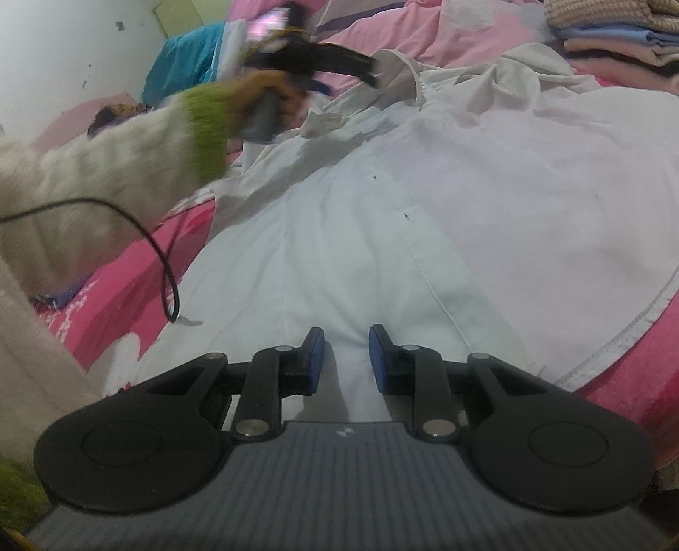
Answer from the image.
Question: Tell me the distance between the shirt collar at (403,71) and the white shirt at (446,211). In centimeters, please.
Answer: about 35.7 centimeters

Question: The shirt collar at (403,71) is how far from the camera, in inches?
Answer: about 17.0 inches

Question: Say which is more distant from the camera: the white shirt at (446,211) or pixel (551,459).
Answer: the white shirt at (446,211)

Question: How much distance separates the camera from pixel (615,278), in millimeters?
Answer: about 115 millimeters

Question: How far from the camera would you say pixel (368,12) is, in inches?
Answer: about 20.7 inches

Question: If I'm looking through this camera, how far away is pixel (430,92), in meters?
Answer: about 0.419 meters

